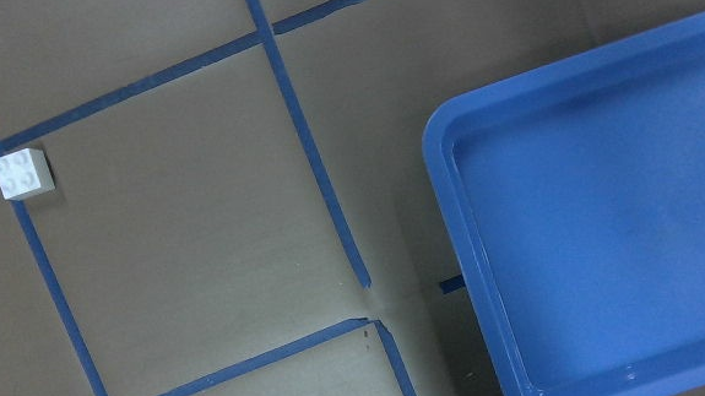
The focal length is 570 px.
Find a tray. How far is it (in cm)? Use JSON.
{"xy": [605, 177], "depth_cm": 44.3}
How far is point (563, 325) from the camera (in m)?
0.453
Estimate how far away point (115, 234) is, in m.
0.461
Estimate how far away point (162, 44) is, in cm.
44.7
